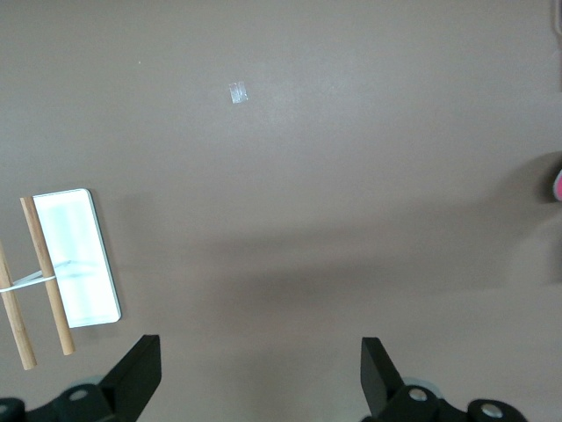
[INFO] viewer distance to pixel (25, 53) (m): 0.54
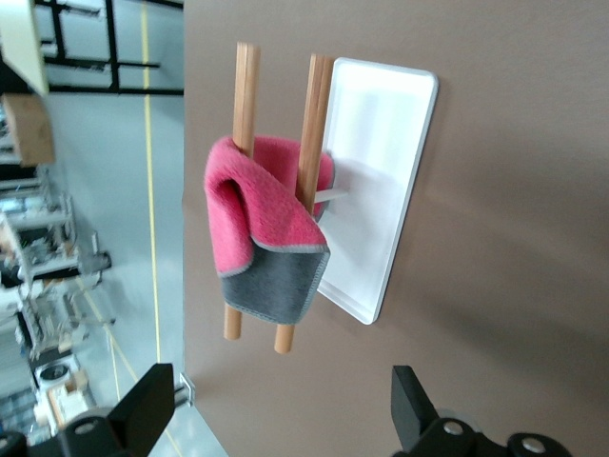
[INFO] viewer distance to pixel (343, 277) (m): 0.39
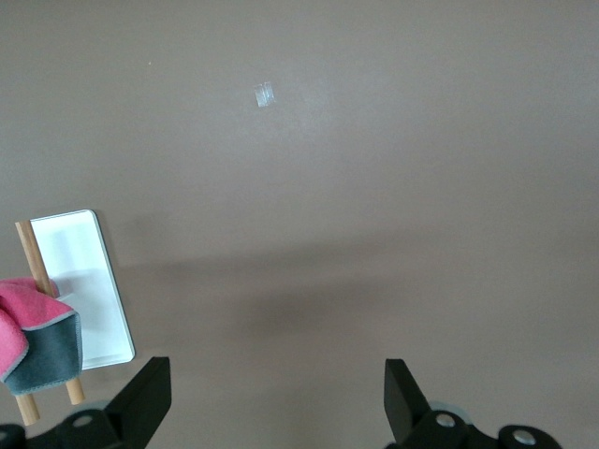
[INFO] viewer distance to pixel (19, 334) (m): 0.41
